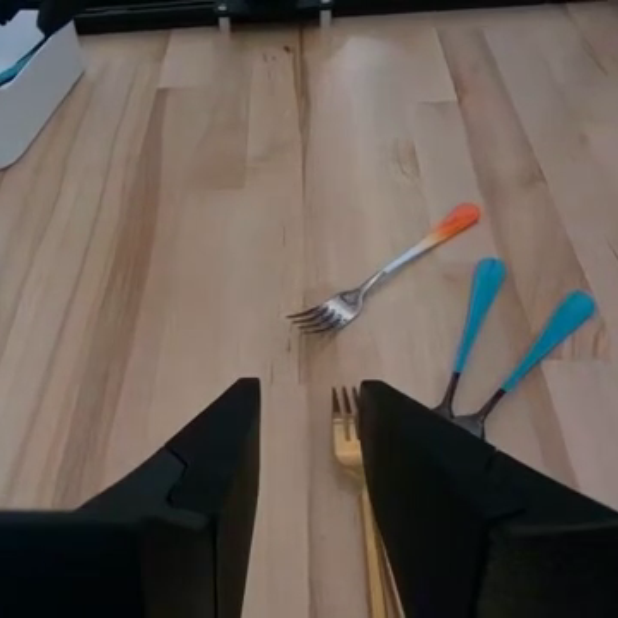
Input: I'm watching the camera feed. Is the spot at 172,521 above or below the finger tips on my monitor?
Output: below
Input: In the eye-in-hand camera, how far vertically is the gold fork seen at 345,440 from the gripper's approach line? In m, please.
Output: down 0.106 meters
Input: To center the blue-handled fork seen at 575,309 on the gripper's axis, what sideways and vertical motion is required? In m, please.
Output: right 0.182 meters / down 0.060 meters
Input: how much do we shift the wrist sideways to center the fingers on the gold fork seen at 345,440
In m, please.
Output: right 0.030 meters
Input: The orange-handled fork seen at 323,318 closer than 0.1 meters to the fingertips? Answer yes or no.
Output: no
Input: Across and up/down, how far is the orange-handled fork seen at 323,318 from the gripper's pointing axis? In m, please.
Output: right 0.025 meters / down 0.069 meters
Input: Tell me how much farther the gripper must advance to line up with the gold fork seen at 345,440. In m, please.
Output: 0.155 meters
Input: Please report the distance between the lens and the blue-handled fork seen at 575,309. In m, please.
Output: 0.346 meters
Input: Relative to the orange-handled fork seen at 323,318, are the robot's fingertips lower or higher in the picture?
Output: lower
